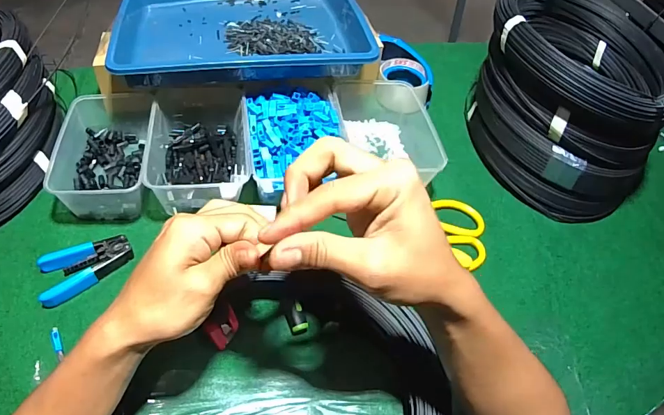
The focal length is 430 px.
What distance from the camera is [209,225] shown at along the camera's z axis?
26.5cm

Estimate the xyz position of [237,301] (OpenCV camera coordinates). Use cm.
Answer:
(-9.4, 9.9, 43.2)

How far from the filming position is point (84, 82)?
609mm

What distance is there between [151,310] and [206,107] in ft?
1.21

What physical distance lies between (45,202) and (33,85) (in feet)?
0.50

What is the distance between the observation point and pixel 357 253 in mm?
231

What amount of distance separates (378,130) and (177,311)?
17.21 inches

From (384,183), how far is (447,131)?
1.489ft

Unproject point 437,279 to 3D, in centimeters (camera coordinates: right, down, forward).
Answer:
(6.1, 4.2, 23.8)

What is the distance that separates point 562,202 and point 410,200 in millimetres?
393

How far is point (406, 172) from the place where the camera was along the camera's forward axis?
239mm

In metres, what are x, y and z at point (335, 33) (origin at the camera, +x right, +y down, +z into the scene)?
(0.011, -0.256, 0.605)

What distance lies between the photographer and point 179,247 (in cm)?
25.1

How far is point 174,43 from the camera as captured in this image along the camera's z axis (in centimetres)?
54.0

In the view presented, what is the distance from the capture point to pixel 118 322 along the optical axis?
0.23m

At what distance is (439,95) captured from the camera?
2.296ft

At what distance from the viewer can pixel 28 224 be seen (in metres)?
0.44

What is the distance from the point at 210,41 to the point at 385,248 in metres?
0.45
